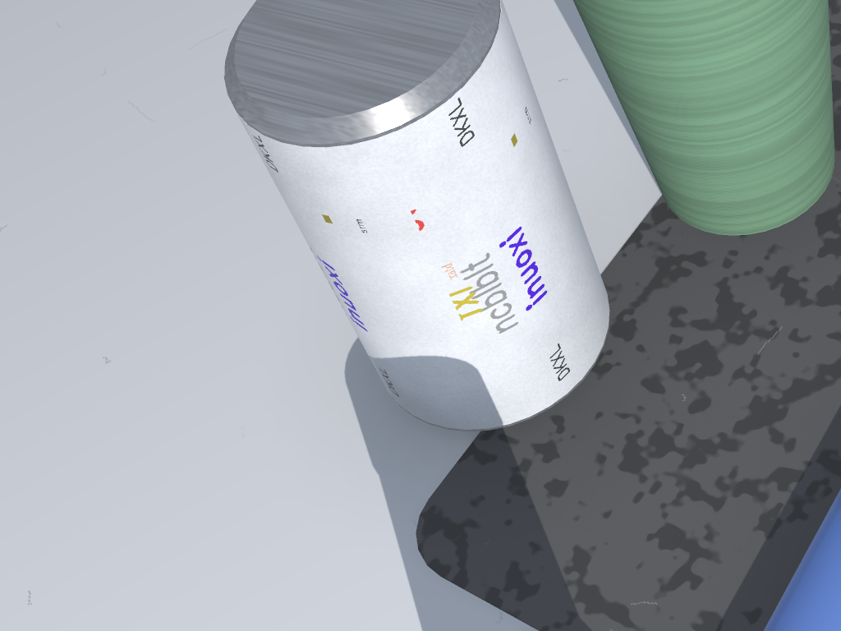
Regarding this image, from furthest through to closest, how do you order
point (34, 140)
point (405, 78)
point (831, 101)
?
point (34, 140) → point (831, 101) → point (405, 78)

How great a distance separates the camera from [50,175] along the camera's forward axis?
601mm

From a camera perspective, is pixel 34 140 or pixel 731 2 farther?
pixel 34 140

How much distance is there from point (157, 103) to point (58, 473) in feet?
0.477

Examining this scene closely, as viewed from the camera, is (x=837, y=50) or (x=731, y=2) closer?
(x=731, y=2)

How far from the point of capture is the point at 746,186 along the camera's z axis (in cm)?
48.0

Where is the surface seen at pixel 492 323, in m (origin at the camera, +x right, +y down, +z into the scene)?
(0.018, 0.002, 0.446)

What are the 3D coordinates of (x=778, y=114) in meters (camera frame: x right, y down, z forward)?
(0.090, -0.051, 0.459)

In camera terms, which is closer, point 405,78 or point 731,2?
point 405,78

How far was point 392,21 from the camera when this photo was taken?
0.407 meters

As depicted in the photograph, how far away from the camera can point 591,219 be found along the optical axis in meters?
0.519

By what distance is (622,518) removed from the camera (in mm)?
455

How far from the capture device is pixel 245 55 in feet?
1.362

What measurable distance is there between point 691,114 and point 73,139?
0.239 metres

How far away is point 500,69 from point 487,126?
0.042ft

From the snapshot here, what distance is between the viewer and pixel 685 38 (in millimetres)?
431

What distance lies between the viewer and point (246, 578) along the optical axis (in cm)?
47.9

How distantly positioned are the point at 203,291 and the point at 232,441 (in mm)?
59

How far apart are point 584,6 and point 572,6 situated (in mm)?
134

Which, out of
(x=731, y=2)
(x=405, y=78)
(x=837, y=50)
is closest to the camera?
(x=405, y=78)

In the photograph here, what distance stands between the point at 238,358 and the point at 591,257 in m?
0.114

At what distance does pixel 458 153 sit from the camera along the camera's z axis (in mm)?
405

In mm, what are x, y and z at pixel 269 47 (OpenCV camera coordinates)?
(-34, -61, 414)
